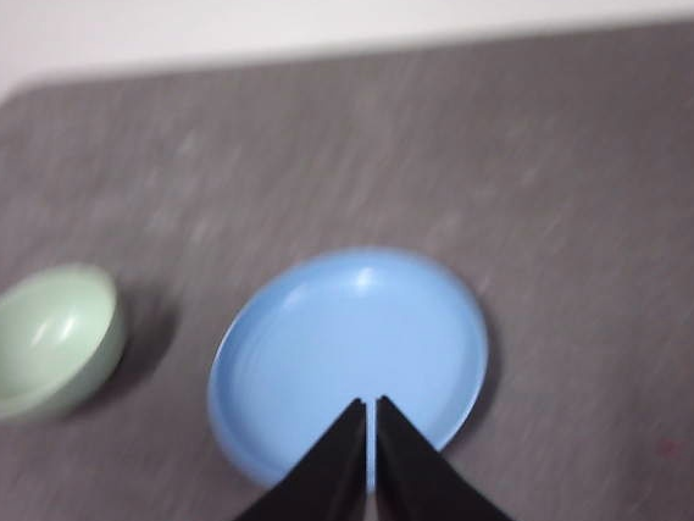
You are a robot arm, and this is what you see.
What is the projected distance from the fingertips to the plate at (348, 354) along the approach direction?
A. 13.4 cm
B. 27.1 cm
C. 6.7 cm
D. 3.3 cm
B
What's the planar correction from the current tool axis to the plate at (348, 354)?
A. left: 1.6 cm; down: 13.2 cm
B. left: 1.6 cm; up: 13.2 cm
A
